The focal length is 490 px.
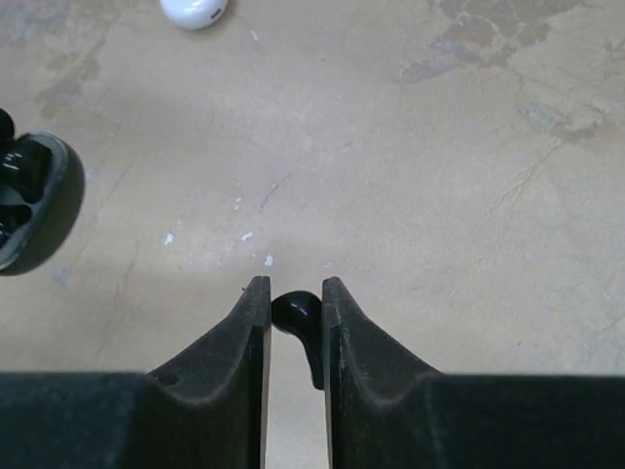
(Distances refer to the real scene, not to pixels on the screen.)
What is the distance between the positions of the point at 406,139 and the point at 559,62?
10.0 centimetres

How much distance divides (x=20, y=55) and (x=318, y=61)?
240 millimetres

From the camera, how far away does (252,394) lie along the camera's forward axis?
78 millimetres

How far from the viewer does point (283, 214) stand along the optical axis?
310 mm

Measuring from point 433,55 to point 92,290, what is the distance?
0.894 ft

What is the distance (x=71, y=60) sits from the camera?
1.196 ft

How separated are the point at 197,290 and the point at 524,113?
0.228 meters

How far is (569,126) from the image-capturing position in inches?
11.23

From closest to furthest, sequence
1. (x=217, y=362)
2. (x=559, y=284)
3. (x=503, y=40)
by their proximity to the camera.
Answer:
(x=217, y=362), (x=559, y=284), (x=503, y=40)

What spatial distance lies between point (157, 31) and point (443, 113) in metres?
0.214

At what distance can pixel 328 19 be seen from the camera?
0.328 m

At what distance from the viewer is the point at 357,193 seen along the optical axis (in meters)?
0.303

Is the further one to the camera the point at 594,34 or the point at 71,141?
the point at 71,141

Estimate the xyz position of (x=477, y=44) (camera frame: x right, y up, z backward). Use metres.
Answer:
(0.102, 0.118, -0.304)

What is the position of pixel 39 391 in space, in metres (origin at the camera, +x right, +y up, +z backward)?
(-0.019, -0.011, -0.034)

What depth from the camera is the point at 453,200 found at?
11.46 inches

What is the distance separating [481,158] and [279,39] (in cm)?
15.6

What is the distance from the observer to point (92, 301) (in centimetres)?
32.7

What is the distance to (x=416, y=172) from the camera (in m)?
0.298

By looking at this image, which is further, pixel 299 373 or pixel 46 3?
pixel 46 3

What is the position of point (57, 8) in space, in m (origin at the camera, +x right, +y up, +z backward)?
(-0.200, 0.178, -0.376)

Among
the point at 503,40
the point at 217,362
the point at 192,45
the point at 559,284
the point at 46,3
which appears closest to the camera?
the point at 217,362

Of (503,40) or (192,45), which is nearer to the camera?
(503,40)
